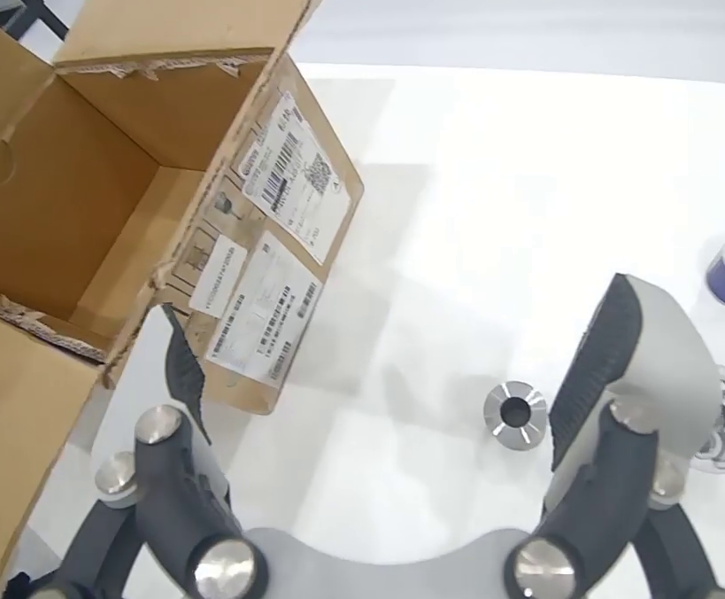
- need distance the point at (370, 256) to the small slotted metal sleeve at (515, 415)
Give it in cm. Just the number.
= 18.5
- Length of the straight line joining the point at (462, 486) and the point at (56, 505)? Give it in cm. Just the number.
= 36.5
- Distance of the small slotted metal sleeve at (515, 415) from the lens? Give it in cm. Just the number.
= 28.5
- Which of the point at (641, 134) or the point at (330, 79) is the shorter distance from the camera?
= point at (641, 134)
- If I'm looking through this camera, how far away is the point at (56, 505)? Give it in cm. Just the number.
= 41.4
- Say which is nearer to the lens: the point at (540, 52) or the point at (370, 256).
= point at (370, 256)
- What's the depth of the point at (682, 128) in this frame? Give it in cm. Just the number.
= 31.5
